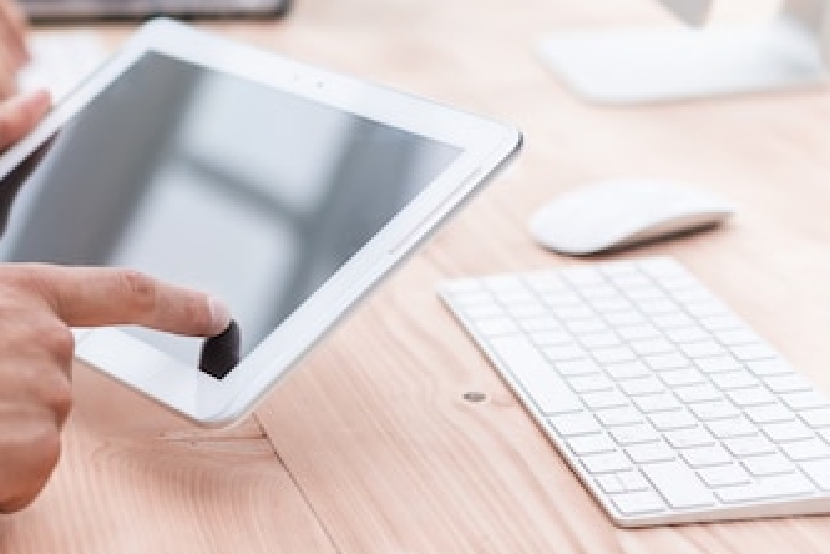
i need the depth for the computer mouse @ x=624, y=215
Tell me briefly.
123.3 cm.
Less than 300 cm between the lens and the tablet @ x=220, y=200?
yes
Which is more close to camera, the surface at x=213, y=108 or the monitor stand? Tell me briefly.
Looks like the surface at x=213, y=108.
Estimate how far from the lens the surface at x=178, y=318 is. Tell me briefly.
Roughly 108.4 cm from the viewpoint.
